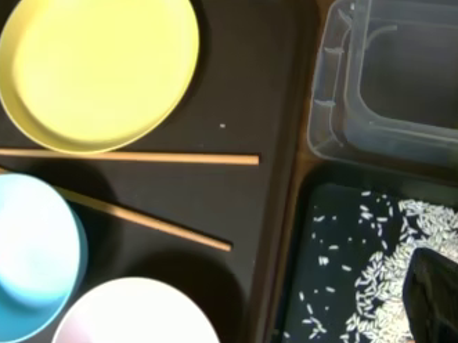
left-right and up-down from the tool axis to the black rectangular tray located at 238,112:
49 millimeters right, then 75 millimeters down
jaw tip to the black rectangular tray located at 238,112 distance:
283 millimeters
